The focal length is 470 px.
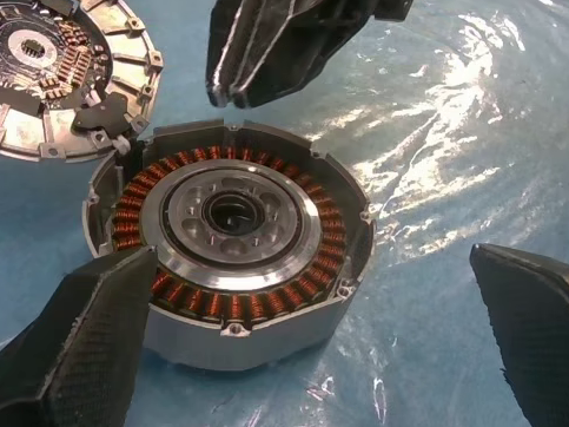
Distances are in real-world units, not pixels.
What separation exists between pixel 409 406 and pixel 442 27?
310mm

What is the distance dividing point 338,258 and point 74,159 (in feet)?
0.299

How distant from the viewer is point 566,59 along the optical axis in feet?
1.188

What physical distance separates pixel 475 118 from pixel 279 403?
0.215 metres

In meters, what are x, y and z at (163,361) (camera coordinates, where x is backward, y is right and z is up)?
(-0.137, -0.036, -0.045)

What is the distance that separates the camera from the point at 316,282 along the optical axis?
0.458 ft

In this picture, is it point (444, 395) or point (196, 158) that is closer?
point (444, 395)

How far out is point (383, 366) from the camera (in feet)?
0.488

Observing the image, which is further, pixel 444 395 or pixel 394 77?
pixel 394 77

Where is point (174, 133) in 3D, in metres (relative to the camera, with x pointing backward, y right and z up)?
(-0.169, -0.040, 0.029)

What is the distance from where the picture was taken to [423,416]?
13.9cm

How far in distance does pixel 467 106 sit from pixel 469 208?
0.098 metres

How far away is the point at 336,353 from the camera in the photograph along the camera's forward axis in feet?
0.489

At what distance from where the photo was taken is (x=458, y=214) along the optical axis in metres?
0.212

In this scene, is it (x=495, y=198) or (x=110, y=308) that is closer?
(x=110, y=308)

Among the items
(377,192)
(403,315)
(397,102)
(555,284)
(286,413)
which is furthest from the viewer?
(397,102)

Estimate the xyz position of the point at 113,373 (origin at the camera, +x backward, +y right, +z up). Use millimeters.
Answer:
(-76, -29, -27)

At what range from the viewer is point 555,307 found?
7.4cm

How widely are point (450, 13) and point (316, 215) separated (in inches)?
11.99

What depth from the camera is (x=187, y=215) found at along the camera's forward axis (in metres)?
0.147

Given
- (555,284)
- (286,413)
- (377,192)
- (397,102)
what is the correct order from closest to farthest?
(555,284)
(286,413)
(377,192)
(397,102)

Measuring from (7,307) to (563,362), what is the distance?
14.7cm

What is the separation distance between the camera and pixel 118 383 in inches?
3.08
